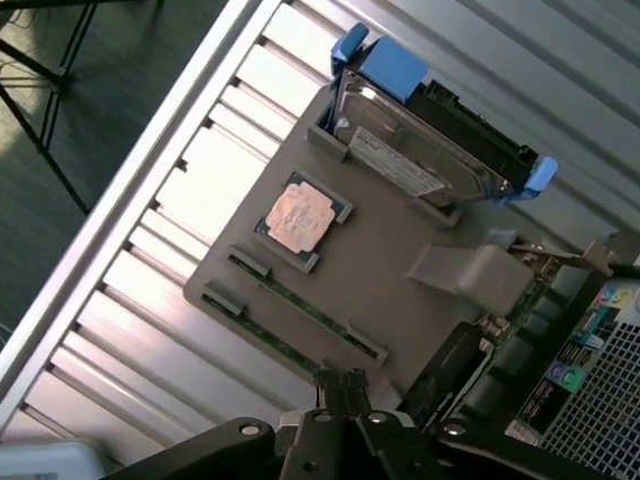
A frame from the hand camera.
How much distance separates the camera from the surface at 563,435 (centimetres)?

29.4 cm

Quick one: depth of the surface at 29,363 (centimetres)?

35.7 cm

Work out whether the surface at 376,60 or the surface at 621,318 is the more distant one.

The surface at 621,318

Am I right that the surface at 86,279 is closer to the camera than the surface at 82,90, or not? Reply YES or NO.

YES

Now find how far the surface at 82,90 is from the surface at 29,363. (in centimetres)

105.7 cm

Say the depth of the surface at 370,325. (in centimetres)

35.4 cm

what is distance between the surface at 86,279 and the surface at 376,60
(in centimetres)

29.2 cm

